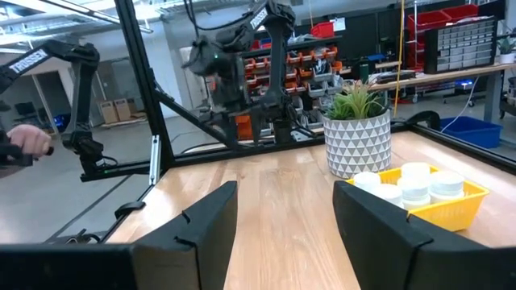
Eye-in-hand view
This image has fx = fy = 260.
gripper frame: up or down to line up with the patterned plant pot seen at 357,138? down
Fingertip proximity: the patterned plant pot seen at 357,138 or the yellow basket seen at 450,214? the yellow basket
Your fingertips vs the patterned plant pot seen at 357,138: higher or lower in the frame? lower
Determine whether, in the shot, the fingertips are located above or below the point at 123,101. below
